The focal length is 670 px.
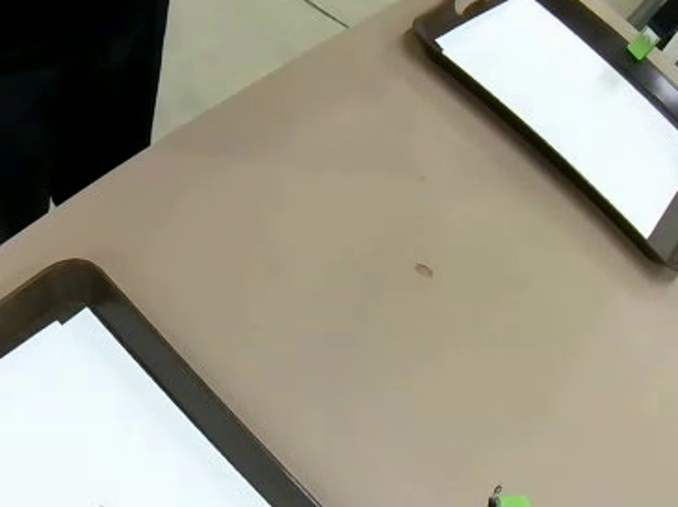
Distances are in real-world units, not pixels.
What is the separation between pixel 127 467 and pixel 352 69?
45.0 cm

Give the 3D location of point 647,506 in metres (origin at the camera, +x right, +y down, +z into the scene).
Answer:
(0.283, 0.217, 0.530)

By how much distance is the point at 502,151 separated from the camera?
679 millimetres

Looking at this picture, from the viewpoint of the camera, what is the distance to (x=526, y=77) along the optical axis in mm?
742

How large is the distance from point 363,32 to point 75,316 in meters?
0.439

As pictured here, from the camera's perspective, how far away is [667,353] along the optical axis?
24.26 inches

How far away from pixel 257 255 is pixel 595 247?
0.347 metres

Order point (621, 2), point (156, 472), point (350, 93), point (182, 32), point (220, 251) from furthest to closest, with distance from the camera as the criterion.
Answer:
point (621, 2) > point (182, 32) > point (350, 93) > point (220, 251) > point (156, 472)

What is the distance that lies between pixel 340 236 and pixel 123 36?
32.0 cm

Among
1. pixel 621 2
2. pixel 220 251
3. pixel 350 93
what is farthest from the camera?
pixel 621 2

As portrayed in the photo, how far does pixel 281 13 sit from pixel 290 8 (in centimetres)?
4.5

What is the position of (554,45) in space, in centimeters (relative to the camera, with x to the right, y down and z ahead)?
(27.2, -26.5, 79.1)

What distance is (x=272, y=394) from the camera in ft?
1.598

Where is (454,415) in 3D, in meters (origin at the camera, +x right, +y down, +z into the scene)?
(0.094, 0.128, 0.520)

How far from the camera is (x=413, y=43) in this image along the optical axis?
2.383ft

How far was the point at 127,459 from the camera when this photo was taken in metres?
0.432

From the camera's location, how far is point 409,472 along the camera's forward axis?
48.7cm

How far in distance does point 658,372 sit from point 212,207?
1.474 feet

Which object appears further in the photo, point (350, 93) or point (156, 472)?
point (350, 93)

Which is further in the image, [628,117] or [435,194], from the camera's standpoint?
[628,117]

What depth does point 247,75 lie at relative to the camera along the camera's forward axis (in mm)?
1843

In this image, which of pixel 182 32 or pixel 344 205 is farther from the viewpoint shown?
pixel 182 32

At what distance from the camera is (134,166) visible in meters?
0.551
